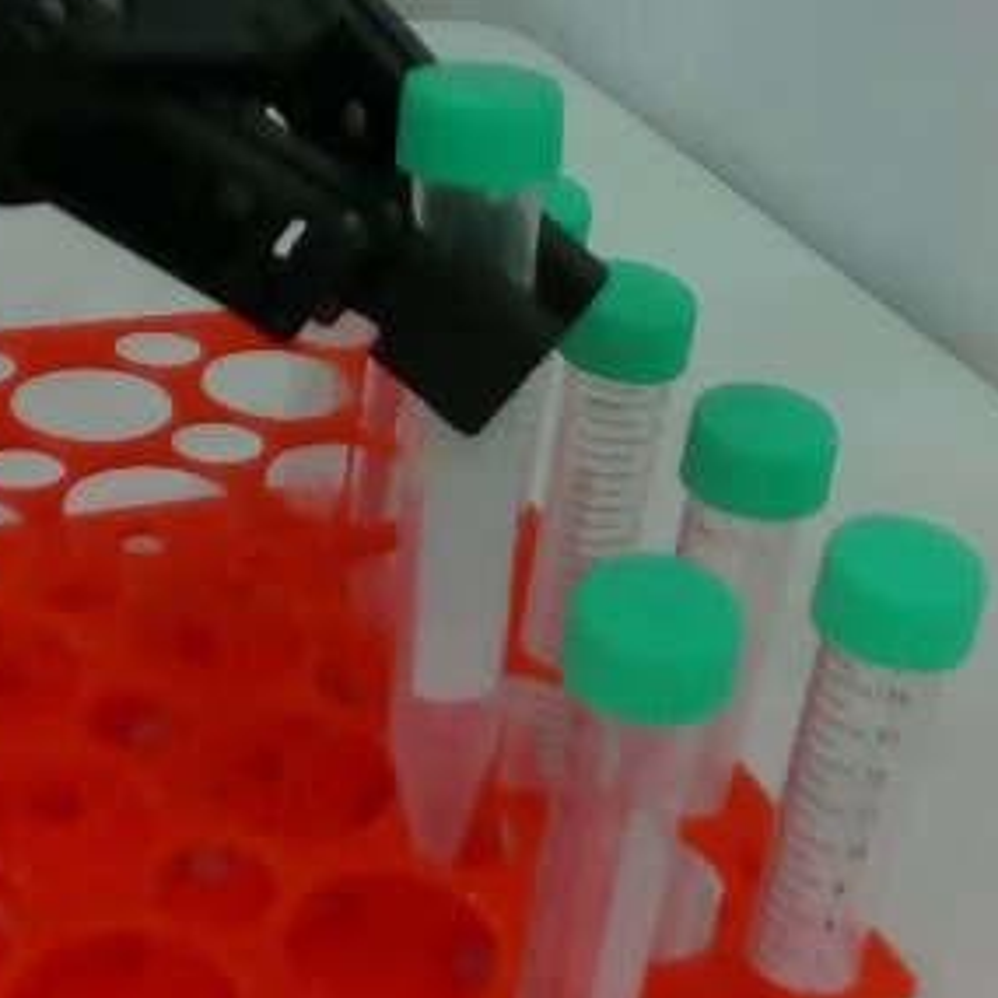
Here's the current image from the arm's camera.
Question: If a sheet slid horizontally across the camera's lens and covered the test tube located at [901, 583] before the green cap located at [653, 642], which side did it come in from, right or left?
Answer: Right.

Question: If the green cap located at [653, 642] tows the test tube behind it, which way is the pair heading in the image, right or left?
Answer: Left.

